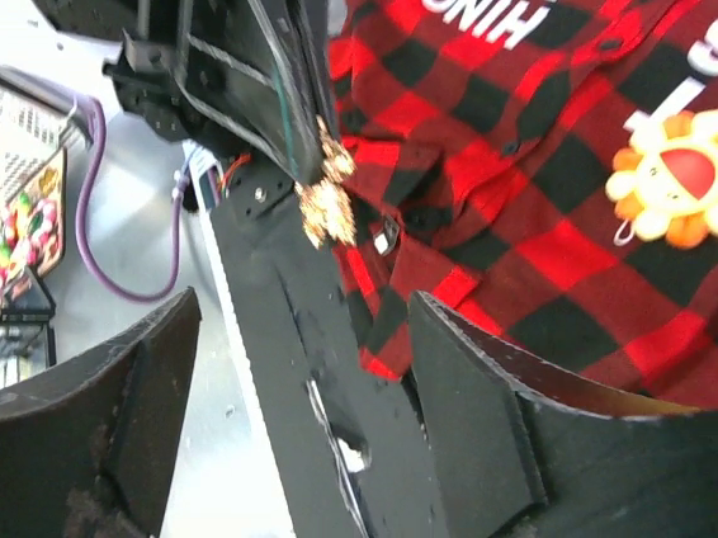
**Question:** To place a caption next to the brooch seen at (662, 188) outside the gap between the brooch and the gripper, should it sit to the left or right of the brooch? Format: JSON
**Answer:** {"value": "right"}

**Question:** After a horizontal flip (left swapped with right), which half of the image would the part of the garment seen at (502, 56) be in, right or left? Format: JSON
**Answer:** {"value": "left"}

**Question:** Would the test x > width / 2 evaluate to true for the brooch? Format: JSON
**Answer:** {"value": "yes"}

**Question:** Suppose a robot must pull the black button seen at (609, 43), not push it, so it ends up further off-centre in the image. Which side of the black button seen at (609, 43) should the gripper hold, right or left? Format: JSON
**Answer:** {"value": "right"}

